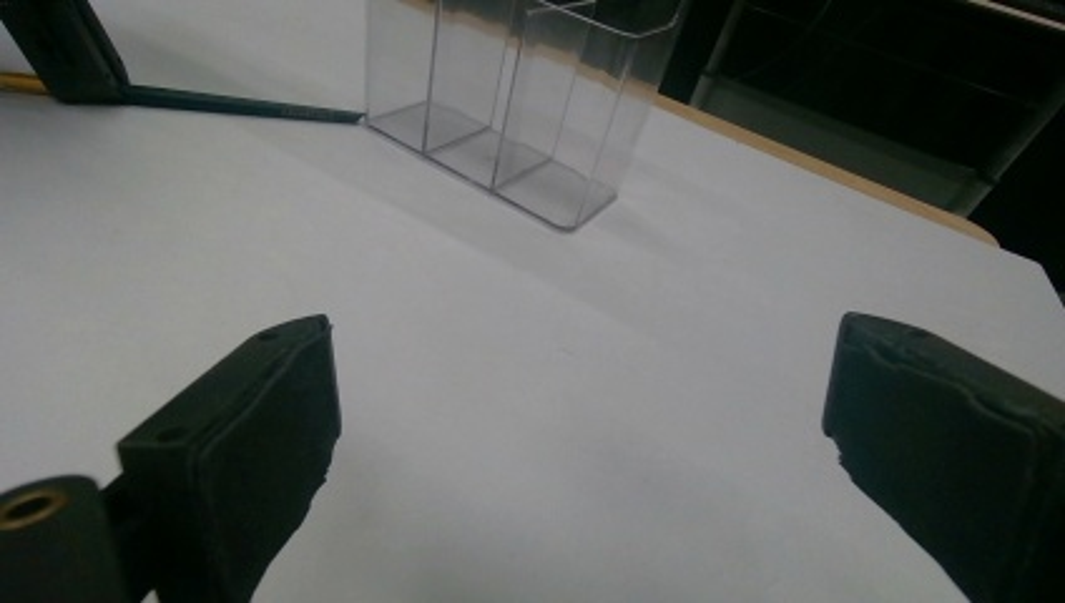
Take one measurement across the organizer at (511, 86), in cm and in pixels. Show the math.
True span ≈ 13.8 cm
Edge pixels: (367, 115), (644, 115)
Span in pixels = 644 - 367 = 277 px
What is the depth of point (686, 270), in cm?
24.9
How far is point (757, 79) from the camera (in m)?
1.592
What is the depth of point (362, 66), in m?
0.340
